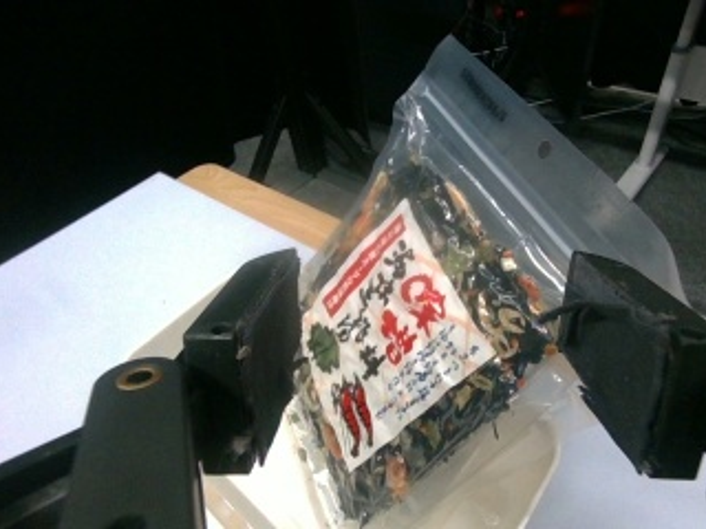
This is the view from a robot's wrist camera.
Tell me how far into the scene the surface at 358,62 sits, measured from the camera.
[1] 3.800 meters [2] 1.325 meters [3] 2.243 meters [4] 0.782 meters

2

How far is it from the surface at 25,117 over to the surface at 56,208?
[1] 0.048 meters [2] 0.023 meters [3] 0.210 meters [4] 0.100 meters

3

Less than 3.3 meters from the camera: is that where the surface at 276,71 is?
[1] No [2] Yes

2

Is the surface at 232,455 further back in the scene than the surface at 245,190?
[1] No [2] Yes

1

